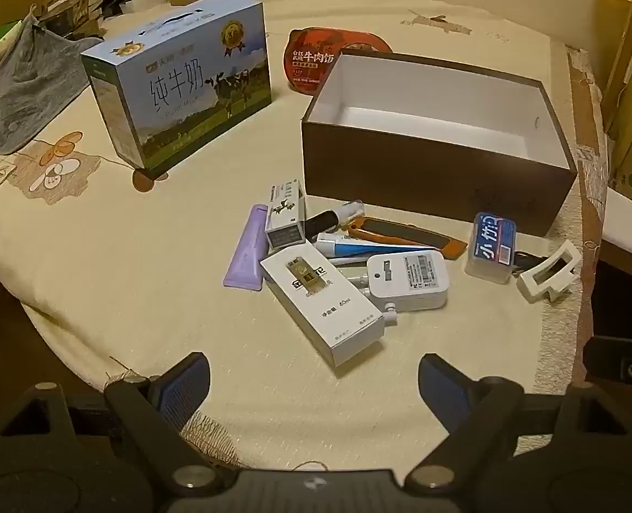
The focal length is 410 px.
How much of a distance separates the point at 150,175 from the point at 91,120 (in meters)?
0.305

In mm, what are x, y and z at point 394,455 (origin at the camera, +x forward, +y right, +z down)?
(350, 74, 188)

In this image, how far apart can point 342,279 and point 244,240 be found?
14.9cm

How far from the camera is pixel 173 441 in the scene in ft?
0.224

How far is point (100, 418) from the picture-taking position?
8.5 centimetres

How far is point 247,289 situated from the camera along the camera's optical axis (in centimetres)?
46.9

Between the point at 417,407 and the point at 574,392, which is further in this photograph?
the point at 417,407

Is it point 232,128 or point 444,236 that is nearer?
point 444,236

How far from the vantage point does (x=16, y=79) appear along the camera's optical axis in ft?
2.620

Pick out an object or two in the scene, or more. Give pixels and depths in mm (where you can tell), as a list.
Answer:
- purple tube (247, 255): 484 mm
- red packet (321, 58)
- white clip (548, 271): 456 mm
- long white carton (321, 307): 389 mm
- smaller white carton (284, 216): 457 mm
- blue-labelled clear case (493, 244)

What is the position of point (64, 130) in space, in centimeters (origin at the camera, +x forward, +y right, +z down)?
(72.8, -54.0, -27.2)

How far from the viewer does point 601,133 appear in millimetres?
662

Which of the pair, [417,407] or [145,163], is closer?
[417,407]

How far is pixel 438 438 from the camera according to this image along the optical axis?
357 millimetres

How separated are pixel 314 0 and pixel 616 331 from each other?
1.348m

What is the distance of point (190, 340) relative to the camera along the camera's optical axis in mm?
430

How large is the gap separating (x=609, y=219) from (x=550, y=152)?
9.02 inches

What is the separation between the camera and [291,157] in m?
0.620
